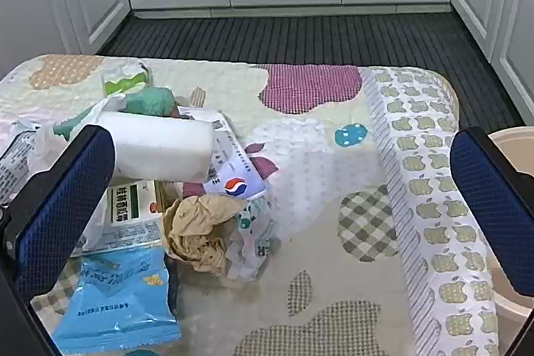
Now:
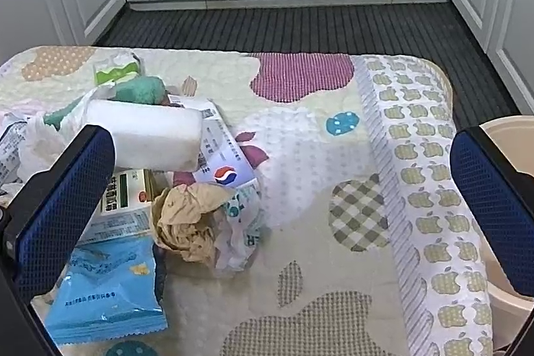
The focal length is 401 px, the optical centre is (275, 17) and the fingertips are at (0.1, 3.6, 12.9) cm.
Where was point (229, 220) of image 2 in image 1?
[241, 231]
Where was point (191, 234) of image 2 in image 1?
[202, 245]
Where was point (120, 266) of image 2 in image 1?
[132, 276]
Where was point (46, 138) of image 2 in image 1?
[56, 148]
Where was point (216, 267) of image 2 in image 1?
[227, 277]
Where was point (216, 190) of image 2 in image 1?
[226, 201]
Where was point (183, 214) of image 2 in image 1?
[195, 225]
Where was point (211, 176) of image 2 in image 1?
[221, 187]
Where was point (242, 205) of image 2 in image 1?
[254, 216]
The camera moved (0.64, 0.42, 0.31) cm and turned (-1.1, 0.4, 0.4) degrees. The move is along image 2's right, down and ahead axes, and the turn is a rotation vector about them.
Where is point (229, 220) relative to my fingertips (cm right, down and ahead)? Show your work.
Match in image 1: (241, 231)
Lens distortion: noticeable, but triangulation still works here
With the camera's turn undone = (241, 231) rotated by (1.1, -0.4, -0.4) degrees = (240, 222)
Disparity in x = 240 − 229 = 11 px
Pixels from centre = 240 − 275 = -35 px
Depth = (focal length × move right − pixels from centre × move ahead) ÷ disparity = (401 × 0.64 − (-35) × 0.31) ÷ 11 = (256.64 − (-10.85)) ÷ 11 = 267.49 ÷ 11 = 24.3 cm
Right of the camera ≈ -3.1 cm
Down from the camera ≈ 13.6 cm
Offset = (right, down, depth) − fingertips = (-3.1, 13.6, 24.3) − (0.1, 3.6, 12.9) = (-3.2, 10.0, 11.4) cm
Between the fingers? no
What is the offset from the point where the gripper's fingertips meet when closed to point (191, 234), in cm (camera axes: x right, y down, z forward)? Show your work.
Match in image 1: (202, 245)
Lens distortion: too large to triangulate
Estimated depth ≈ 24.2 cm
Right of the camera ≈ -5.8 cm
Down from the camera ≈ 14.9 cm
Offset = (right, down, depth) − fingertips = (-5.8, 14.9, 24.2) − (0.1, 3.6, 12.9) = (-5.9, 11.3, 11.3) cm
Between the fingers? no
